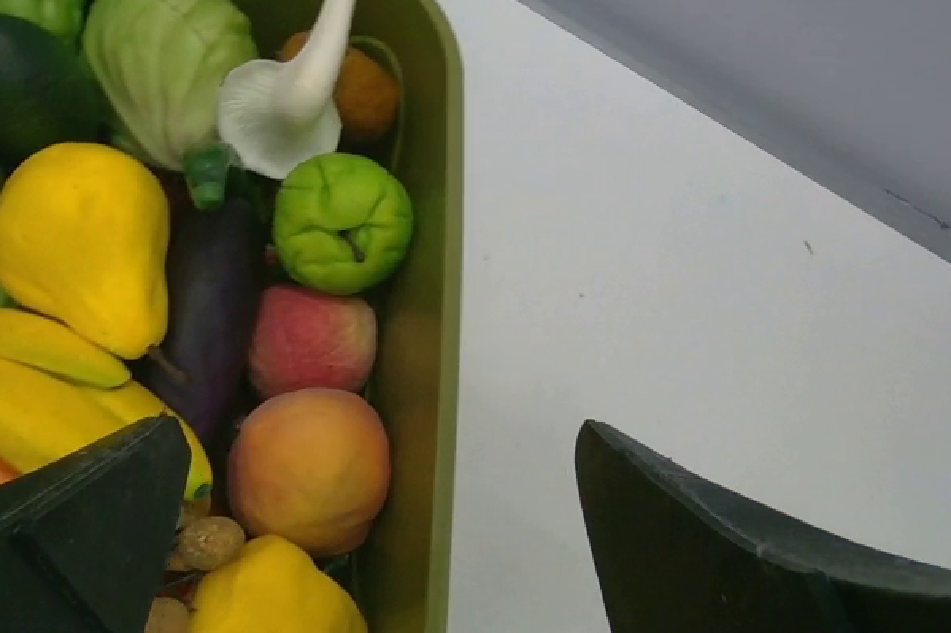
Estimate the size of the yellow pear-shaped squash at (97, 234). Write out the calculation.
True size ~ 7.0 cm
Edges: (54, 316), (137, 161)
Apparent size = sqrt((137 - 54)**2 + (316 - 161)**2) = 176 px
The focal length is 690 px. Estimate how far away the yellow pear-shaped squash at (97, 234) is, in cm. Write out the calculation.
Distance from the camera = focal length * true size / apparent size = 690 * 7.0 / 176 = 27.4 cm
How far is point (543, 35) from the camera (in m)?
0.573
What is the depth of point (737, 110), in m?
0.604
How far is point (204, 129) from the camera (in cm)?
32.9
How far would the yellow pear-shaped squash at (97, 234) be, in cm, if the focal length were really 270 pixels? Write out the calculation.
Distance from the camera = focal length * true size / apparent size = 270 * 7.0 / 176 = 10.7 cm
